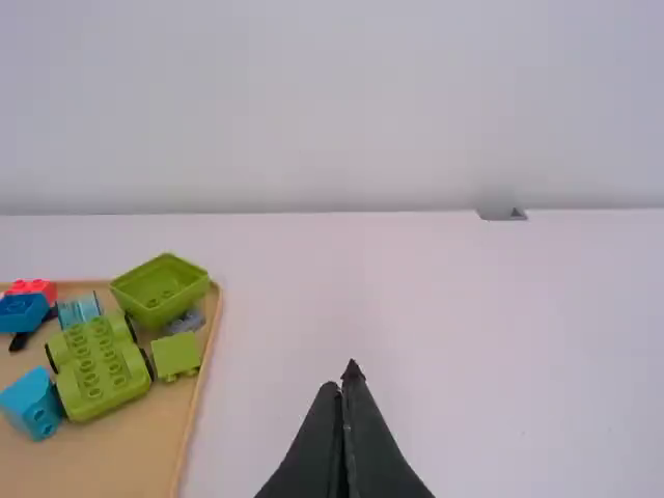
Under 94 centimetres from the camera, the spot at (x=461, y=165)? yep
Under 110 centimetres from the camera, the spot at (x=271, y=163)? yep
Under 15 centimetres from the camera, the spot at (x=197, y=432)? nope
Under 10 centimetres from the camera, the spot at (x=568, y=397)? nope
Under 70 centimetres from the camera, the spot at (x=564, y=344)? yep
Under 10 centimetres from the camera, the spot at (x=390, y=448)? yep
